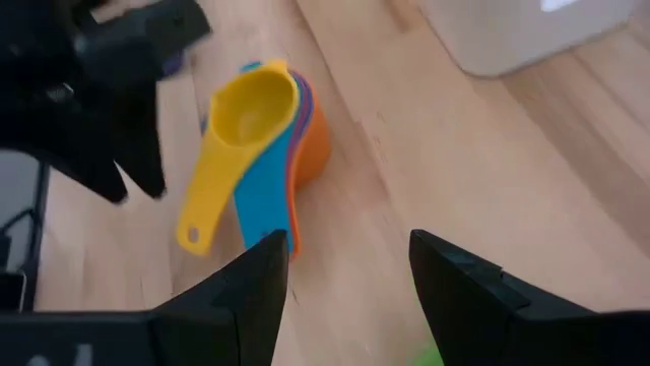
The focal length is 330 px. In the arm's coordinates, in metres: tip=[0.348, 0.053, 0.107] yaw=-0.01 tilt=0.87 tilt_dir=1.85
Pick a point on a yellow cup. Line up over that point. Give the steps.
Yellow cup: at (249, 107)
Going straight down, the gripper lands at: (396, 291)
Offset right in the picture ≈ -0.087 m
Offset up in the picture ≈ 0.125 m
Picture right, in the arm's axes = (cos(yaw), sin(yaw)) = (cos(-0.01), sin(-0.01)) = (1.000, -0.010)
Picture up, in the arm's axes = (-sin(yaw), cos(yaw)) = (0.010, 1.000)
Move = offset right × picture right + offset up × picture up = -0.087 × (1.000, -0.010) + 0.125 × (0.010, 1.000) = (-0.086, 0.126) m
Target = tip + move = (0.348, 0.053) + (-0.086, 0.126) = (0.262, 0.179) m
Length of the move = √((-0.086)² + 0.126²) = 0.153 m
Lined up before moving (within 0.02 m)? 0.153 ≥ 0.02, so no
